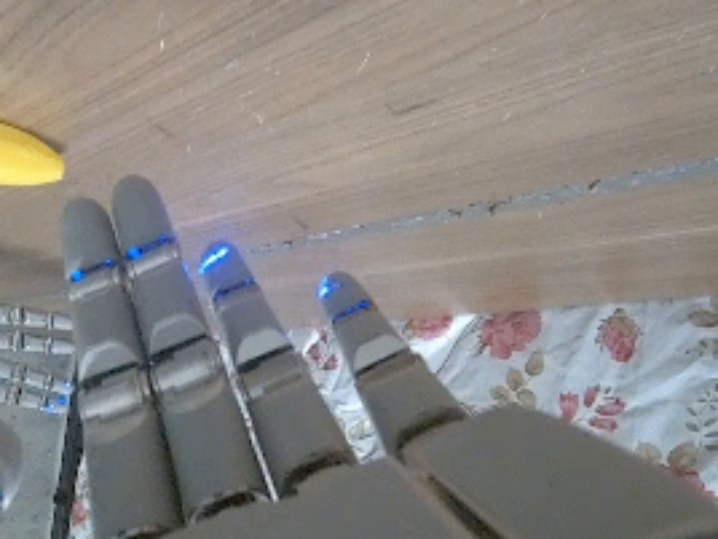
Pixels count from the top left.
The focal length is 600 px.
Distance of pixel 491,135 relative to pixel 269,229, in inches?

A straight line from pixel 269,229 to pixel 491,135 would be 7.7 inches long.

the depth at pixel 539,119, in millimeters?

Pixel 539,119 lies at roughly 361 millimeters from the camera.

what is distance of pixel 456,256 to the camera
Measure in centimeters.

In camera coordinates, pixel 456,256 has a depth of 55.3 centimeters.

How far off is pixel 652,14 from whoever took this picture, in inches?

The estimated depth of pixel 652,14 from the camera is 11.5 inches.

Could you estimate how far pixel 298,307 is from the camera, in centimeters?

Pixel 298,307 is at a depth of 71.9 centimeters.

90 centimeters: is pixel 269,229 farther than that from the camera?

no

